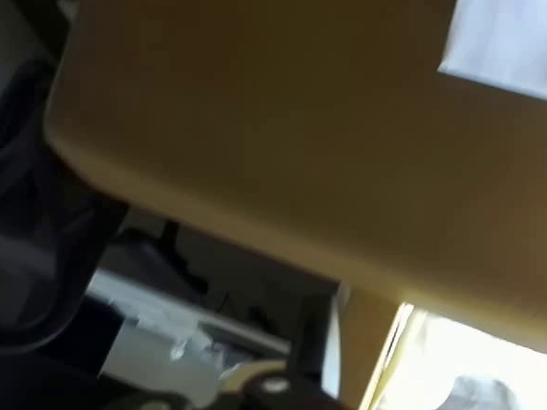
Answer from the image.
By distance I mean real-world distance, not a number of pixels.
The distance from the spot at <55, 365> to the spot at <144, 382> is 27.4 centimeters.
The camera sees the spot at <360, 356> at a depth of 75.9 centimeters.
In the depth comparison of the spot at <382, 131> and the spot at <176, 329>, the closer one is the spot at <382, 131>.
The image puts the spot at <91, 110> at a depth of 62.2 centimeters.
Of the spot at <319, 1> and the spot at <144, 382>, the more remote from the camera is the spot at <144, 382>.
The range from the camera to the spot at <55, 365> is 229.3 centimeters.
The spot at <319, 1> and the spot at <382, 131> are 11.0 centimeters apart.
